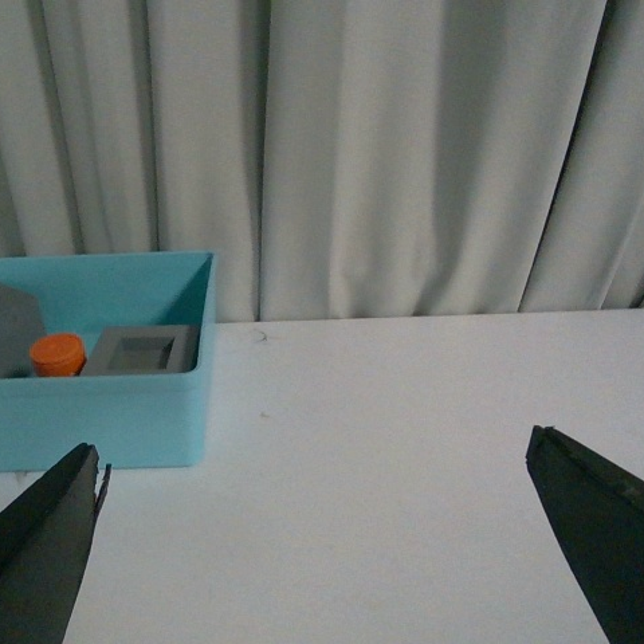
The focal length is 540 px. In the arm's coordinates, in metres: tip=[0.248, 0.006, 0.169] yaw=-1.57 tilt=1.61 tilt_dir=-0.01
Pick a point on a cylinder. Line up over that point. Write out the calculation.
Cylinder: at (55, 354)
Where the gripper would land: below the picture
Gap right in the picture ≈ -0.176 m
Gap up in the picture ≈ 0.311 m
Picture right, in the arm's axes = (cos(yaw), sin(yaw)) = (cos(-1.57), sin(-1.57)) = (0.001, -1.000)
Picture up, in the arm's axes = (-sin(yaw), cos(yaw)) = (1.000, 0.001)
Move = gap right × picture right + gap up × picture up = -0.176 × (0.001, -1.000) + 0.311 × (1.000, 0.001) = (0.311, 0.176) m
Goal = tip + move = (0.248, 0.006) + (0.311, 0.176) = (0.559, 0.182) m
Distance to move = √(0.311² + 0.176²) = 0.357 m
Lined up to begin with (within 0.02 m)? 0.357 ≥ 0.02, so no
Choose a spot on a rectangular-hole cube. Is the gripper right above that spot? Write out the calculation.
Rectangular-hole cube: at (140, 350)
Where the gripper would land: below the picture
Gap right in the picture ≈ -0.108 m
Gap up in the picture ≈ 0.327 m
Picture right, in the arm's axes = (cos(yaw), sin(yaw)) = (cos(-1.57), sin(-1.57)) = (0.001, -1.000)
Picture up, in the arm's axes = (-sin(yaw), cos(yaw)) = (1.000, 0.001)
Move = gap right × picture right + gap up × picture up = -0.108 × (0.001, -1.000) + 0.327 × (1.000, 0.001) = (0.327, 0.108) m
Goal = tip + move = (0.248, 0.006) + (0.327, 0.108) = (0.575, 0.114) m
Distance to move = √(0.327² + 0.108²) = 0.344 m
Lined up (within 0.02 m)? 0.344 ≥ 0.02, so no
